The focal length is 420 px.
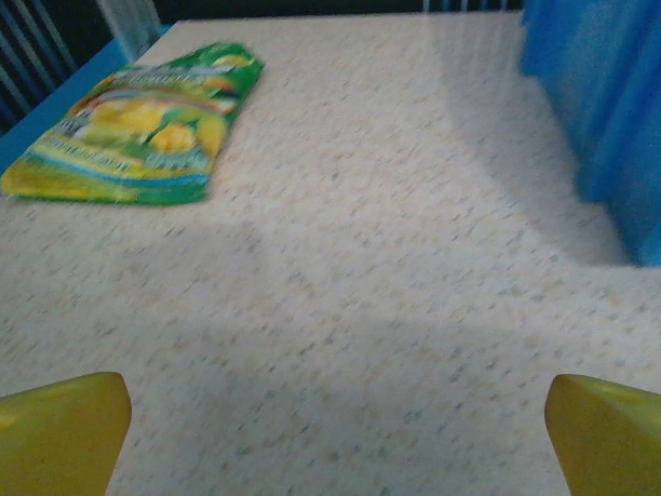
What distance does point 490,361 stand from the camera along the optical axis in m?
0.17

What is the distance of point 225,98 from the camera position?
11.38 inches

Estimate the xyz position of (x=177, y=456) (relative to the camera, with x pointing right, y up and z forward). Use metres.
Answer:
(-0.057, -0.078, 0.156)

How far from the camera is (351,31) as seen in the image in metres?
0.39

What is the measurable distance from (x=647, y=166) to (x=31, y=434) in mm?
212

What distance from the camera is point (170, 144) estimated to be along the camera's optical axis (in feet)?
0.84

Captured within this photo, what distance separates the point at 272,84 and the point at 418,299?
0.23 meters

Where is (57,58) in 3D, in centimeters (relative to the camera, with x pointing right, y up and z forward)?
(-25.7, 17.8, 38.9)

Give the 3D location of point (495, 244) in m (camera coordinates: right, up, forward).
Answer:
(0.081, 0.002, 0.208)

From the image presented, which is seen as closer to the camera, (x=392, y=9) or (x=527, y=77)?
(x=527, y=77)

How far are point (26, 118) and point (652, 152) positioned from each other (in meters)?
0.45

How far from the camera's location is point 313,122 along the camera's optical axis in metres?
0.29

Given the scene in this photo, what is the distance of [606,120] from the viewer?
0.19 metres

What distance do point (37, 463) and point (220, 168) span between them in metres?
0.22

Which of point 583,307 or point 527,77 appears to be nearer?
point 583,307

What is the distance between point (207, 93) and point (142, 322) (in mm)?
167

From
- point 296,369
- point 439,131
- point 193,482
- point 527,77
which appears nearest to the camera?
point 193,482

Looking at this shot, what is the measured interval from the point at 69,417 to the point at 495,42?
387mm

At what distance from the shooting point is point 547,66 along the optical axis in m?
0.28

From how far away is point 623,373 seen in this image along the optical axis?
0.16m

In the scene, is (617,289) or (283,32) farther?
(283,32)

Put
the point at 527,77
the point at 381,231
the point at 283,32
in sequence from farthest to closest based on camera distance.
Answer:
1. the point at 283,32
2. the point at 527,77
3. the point at 381,231

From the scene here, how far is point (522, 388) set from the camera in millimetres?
161
